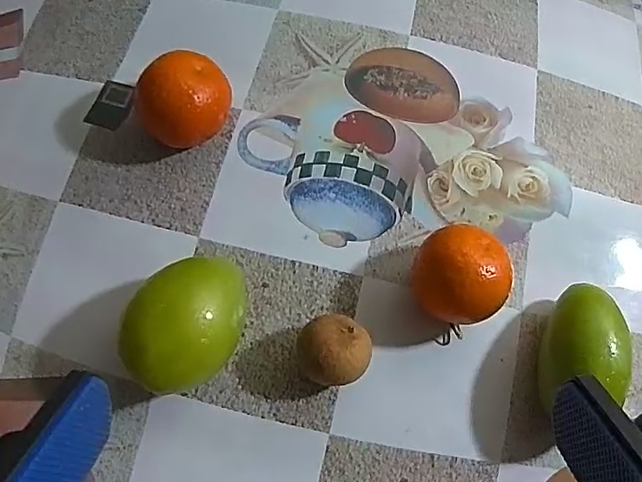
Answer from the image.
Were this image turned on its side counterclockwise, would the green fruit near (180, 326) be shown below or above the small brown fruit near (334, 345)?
below
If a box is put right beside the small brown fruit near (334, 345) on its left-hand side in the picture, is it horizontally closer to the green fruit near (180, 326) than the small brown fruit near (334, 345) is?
yes
